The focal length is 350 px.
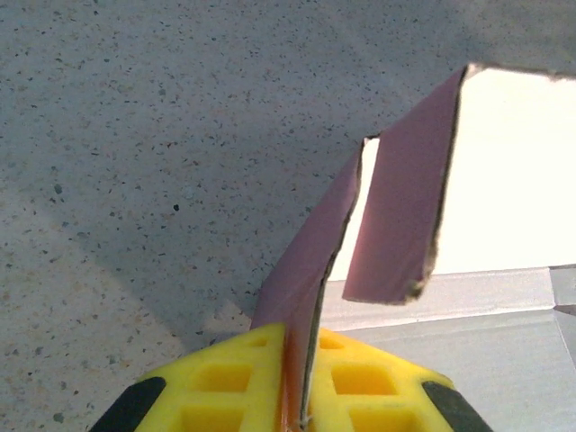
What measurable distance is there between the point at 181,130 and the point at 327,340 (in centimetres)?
17.1

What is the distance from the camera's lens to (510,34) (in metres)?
0.38

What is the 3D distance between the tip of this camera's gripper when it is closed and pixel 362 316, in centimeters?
10.8

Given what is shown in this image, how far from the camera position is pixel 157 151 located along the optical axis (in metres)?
0.20

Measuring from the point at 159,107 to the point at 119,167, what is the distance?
0.05 metres

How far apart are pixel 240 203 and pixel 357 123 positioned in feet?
0.37

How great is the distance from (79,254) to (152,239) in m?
0.03

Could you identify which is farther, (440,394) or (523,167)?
(523,167)

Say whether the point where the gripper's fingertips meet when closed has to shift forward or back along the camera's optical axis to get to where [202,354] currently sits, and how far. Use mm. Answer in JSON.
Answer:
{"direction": "back", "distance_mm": 20}

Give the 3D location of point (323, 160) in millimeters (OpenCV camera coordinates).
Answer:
(24, -37, 234)

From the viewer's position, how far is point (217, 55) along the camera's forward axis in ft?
0.80

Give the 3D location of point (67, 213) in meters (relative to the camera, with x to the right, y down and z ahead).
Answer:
(-0.111, -0.001, 0.174)

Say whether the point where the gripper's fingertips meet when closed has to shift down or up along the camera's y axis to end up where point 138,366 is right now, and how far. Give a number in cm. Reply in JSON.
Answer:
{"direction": "down", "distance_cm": 3.4}

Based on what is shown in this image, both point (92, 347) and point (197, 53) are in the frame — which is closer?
point (92, 347)

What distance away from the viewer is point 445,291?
204mm

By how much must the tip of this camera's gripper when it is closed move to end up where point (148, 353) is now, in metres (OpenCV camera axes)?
(-0.066, 0.029, 0.067)

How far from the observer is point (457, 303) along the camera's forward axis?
21.0cm

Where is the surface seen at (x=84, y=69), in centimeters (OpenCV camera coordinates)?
(-12.3, -8.8, 20.9)

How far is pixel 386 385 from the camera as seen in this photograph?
0.219 ft

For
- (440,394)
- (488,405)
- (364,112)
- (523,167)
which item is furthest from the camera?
(364,112)

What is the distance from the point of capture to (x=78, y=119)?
19.6 cm

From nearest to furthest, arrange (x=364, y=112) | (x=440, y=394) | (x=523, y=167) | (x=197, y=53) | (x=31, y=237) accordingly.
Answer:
(x=440, y=394) → (x=523, y=167) → (x=31, y=237) → (x=197, y=53) → (x=364, y=112)

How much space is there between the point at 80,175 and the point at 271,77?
0.14 metres

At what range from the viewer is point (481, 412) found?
0.651 feet

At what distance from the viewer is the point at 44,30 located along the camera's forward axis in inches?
8.36

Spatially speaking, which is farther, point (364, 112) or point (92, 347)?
point (364, 112)

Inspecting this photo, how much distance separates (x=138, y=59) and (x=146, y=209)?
106 mm
